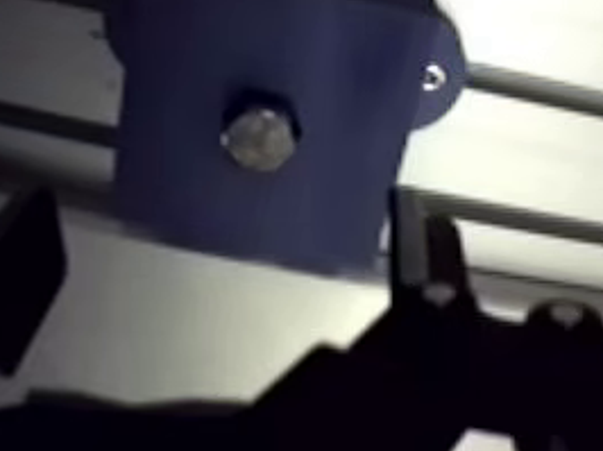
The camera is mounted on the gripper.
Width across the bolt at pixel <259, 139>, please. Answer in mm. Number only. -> 17
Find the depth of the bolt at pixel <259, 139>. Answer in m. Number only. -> 0.212
